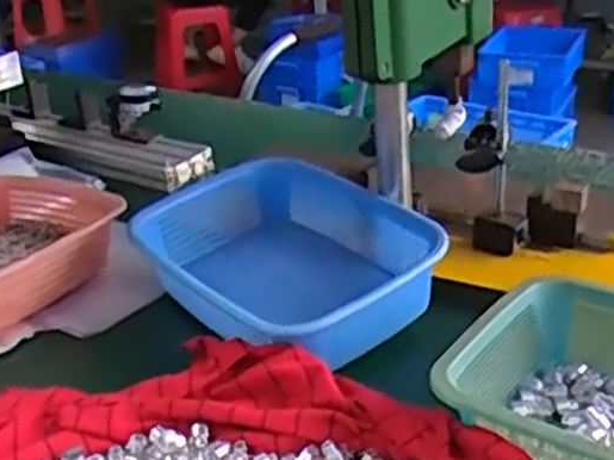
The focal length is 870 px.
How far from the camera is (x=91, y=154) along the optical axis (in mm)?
1186

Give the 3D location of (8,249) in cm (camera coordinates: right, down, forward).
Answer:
(-31.2, 2.1, 90.7)

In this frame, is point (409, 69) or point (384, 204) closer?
point (409, 69)

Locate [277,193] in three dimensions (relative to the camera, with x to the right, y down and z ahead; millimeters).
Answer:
(-31, -38, 917)

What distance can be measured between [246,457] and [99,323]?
28.1 cm

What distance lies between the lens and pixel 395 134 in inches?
31.78

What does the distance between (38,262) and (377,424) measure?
360 mm

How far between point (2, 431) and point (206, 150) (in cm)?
56.0

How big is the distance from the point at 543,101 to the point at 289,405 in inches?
89.80

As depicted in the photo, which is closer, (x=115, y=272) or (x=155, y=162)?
(x=115, y=272)

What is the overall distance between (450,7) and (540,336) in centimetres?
31.3

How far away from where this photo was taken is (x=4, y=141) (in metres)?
1.160

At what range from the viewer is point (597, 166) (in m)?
1.086

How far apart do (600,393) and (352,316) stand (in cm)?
19.6

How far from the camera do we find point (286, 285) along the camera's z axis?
2.868 feet

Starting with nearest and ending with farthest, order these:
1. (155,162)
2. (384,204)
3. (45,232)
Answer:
(384,204) → (45,232) → (155,162)

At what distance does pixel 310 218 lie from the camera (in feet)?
3.002

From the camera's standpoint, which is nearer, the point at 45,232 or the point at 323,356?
the point at 323,356

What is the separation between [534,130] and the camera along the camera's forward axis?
1.900 meters

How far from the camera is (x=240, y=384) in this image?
66.8 centimetres

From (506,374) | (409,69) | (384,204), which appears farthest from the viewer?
(384,204)

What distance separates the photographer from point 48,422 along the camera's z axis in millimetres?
661

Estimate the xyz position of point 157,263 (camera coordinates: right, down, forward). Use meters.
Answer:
(-0.148, 0.034, 0.862)
